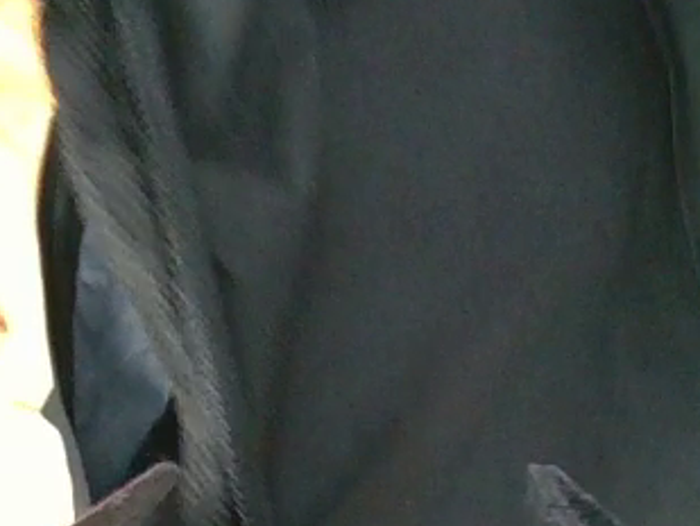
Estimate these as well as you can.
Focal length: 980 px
measured depth of point 30,452 ... 37 cm
point 651,141 observed depth ... 26 cm
point 644,302 z-depth ... 27 cm
sensor-to-point 585,248 distance ... 27 cm
